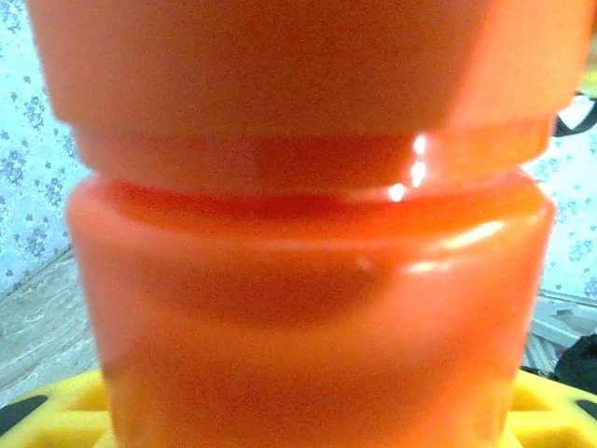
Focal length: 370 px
How far does the translucent orange cylindrical plastic bottle near 308,308 lie from the point of view of this shot?
A: 0.8 inches B: 1.8 inches C: 1.2 inches
B: 1.8 inches
quick q: pixel 67,245 farther from cam than pixel 433,161?
A: Yes B: No
A: Yes
Range to pixel 320,335?
A: 0.4 inches B: 1.8 inches C: 0.9 inches D: 3.8 inches
B: 1.8 inches
Does pixel 576,189 or pixel 187,418 sit farther from the camera?
A: pixel 187,418 B: pixel 576,189
B: pixel 576,189
Can you tell me which is farther away, pixel 5,286 or pixel 225,316?
A: pixel 225,316 B: pixel 5,286
B: pixel 5,286
